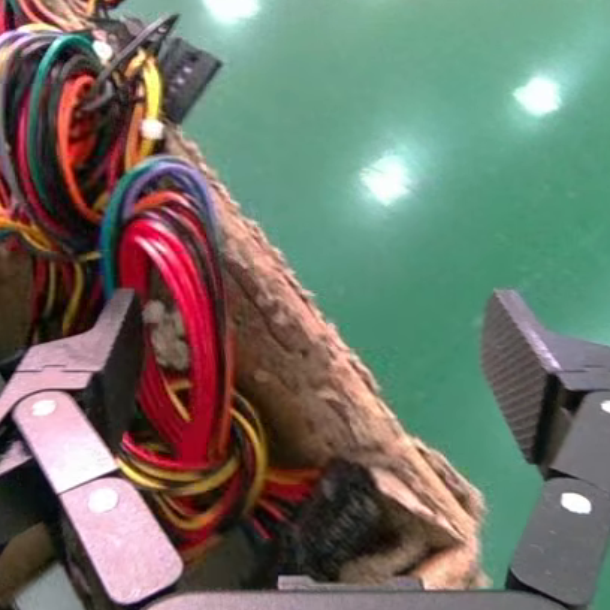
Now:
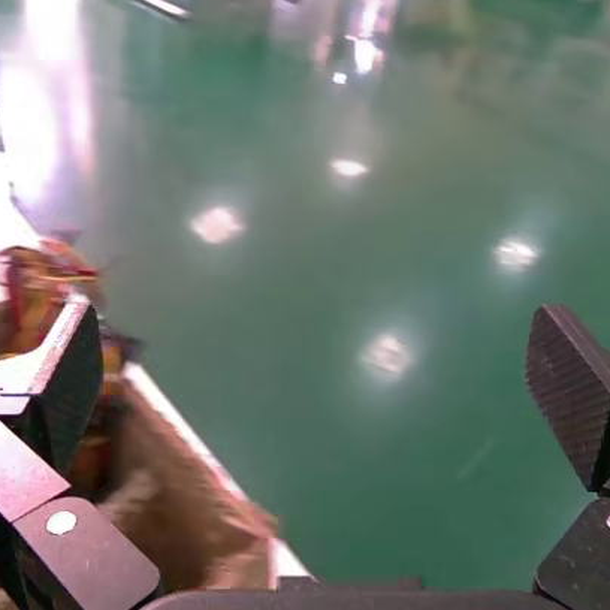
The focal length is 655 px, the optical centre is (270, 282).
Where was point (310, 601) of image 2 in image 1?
on the gripper
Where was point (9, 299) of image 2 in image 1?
out of view
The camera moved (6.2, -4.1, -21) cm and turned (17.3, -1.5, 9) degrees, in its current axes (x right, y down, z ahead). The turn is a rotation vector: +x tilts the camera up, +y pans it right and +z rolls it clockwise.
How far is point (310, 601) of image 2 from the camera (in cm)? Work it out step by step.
In image 1: it moves with the camera, so can't triangulate
Depth by eye ≈ 6.7 cm
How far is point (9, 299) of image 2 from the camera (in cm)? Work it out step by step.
In image 1: out of view, so can't triangulate
Depth by eye ≈ 45.8 cm
